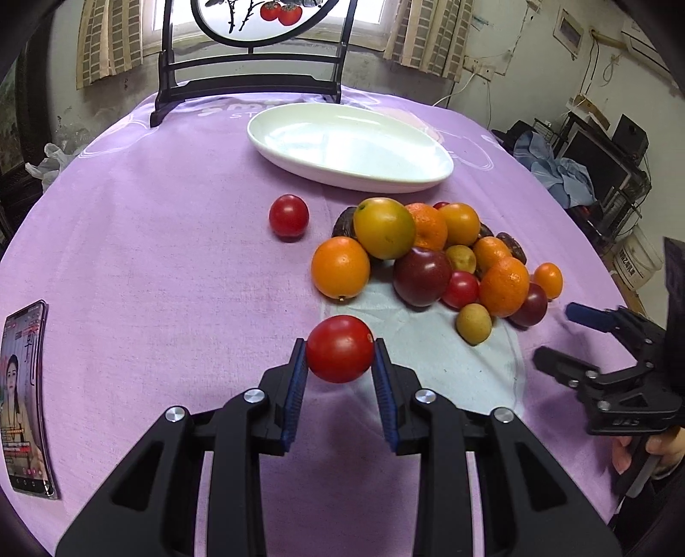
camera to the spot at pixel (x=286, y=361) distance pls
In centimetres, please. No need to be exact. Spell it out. fourteen centimetres
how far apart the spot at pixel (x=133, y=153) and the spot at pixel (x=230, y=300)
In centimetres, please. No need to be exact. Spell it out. thirty centimetres
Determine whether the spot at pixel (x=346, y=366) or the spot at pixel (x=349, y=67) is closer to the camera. the spot at pixel (x=346, y=366)
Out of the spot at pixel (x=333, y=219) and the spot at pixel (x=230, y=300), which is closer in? the spot at pixel (x=230, y=300)
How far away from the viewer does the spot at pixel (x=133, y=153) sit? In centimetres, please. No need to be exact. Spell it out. twenty-four centimetres
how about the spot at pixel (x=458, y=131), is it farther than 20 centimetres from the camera yes
